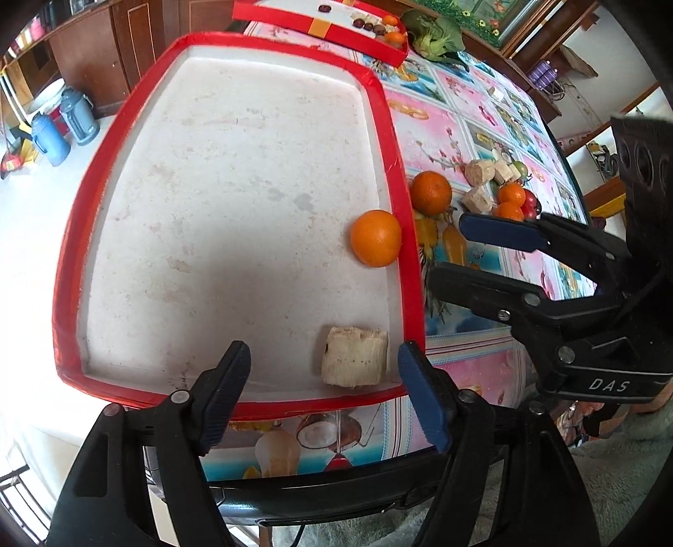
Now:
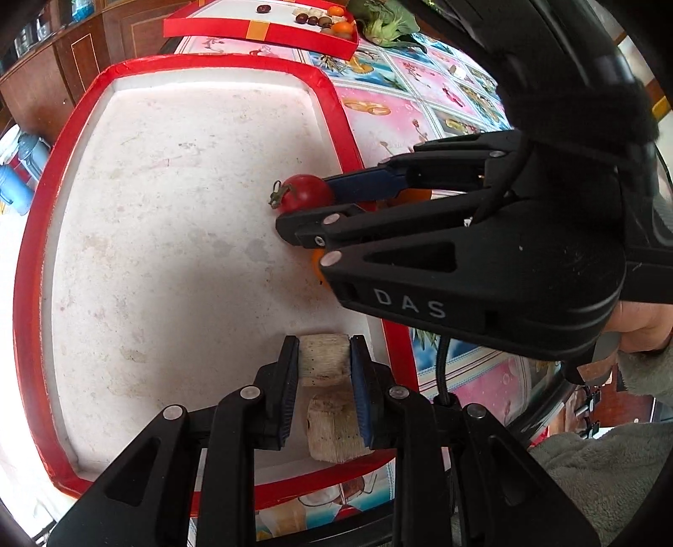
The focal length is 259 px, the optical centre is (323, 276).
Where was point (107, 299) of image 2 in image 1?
[165, 216]
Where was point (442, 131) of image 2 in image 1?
[472, 143]
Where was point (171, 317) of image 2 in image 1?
[222, 239]
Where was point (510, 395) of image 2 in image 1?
[505, 385]
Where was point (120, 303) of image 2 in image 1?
[176, 220]
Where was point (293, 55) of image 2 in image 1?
[348, 55]
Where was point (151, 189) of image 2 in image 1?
[219, 139]
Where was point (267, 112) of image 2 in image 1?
[323, 99]
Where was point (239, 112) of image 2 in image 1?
[300, 94]
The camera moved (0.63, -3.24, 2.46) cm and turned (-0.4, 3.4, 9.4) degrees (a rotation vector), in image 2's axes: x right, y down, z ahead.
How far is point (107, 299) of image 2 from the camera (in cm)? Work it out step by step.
Match in image 1: (165, 216)
Lens distortion: too large to triangulate
Depth by eye ≈ 10.1 cm
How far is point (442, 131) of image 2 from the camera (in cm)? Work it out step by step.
Match in image 1: (472, 143)
Lens distortion: too large to triangulate
Depth by eye ≈ 24.9 cm
